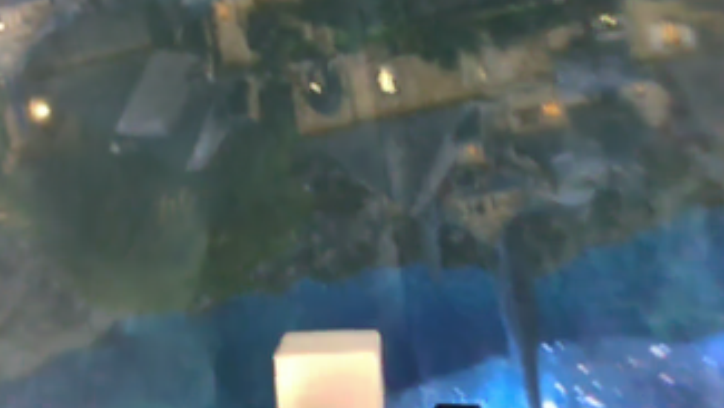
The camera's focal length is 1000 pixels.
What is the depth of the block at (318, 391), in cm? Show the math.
Real size ≈ 3.1 cm
Endpoints: (278, 395), (385, 387)
Size in pixels = sqrt((385 - 278)^2 + (395 - 387)^2) = 107 px
Distance from the camera = focal length * real size / size in pixels = 1000 * 3.1 / 107 = 29.0 cm
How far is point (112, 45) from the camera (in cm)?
30.8
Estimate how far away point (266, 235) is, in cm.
31.0
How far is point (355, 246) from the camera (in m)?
0.310
